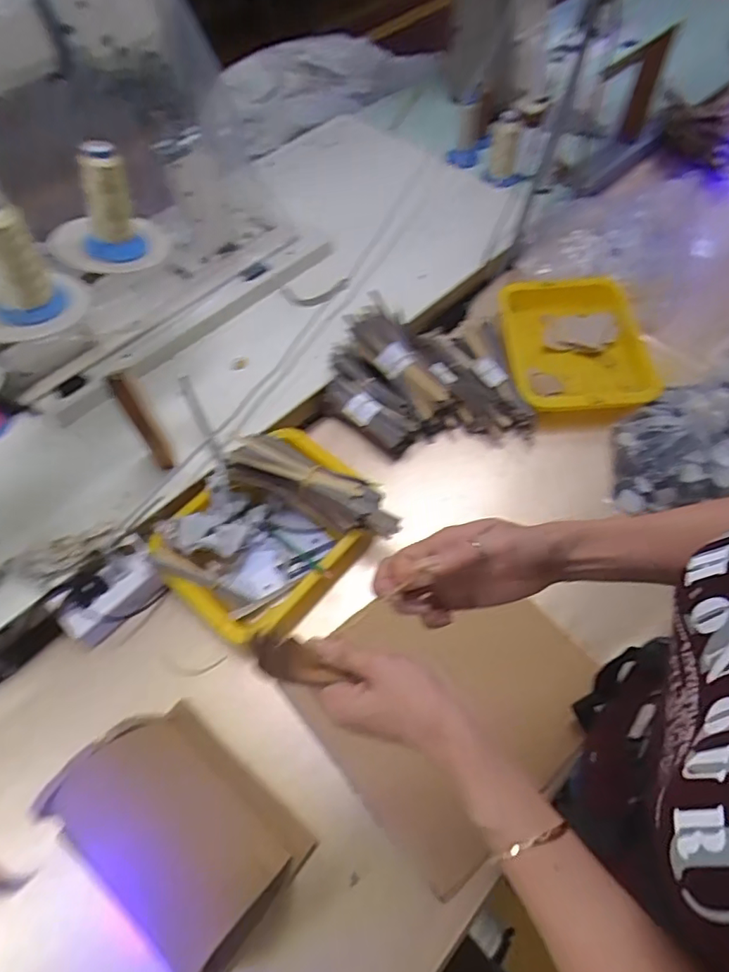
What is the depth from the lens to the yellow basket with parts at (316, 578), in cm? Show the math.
Edge pixels: (193, 614), (345, 463)
Real span across the view ≈ 26.3 cm
Span in pixels = sqrt((345 - 193)^2 + (614 - 463)^2) = 214 px
Focal length ≈ 540 px
Depth = focal length * real span / span in pixels = 540 * 26.3 / 214 = 66.4 cm
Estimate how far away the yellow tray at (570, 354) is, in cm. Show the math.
Edge pixels: (504, 349), (648, 349)
Real span across the view ≈ 22.7 cm
Span in pixels = 648 - 504 = 144 px
Depth = focal length * real span / span in pixels = 540 * 22.7 / 144 = 85.1 cm
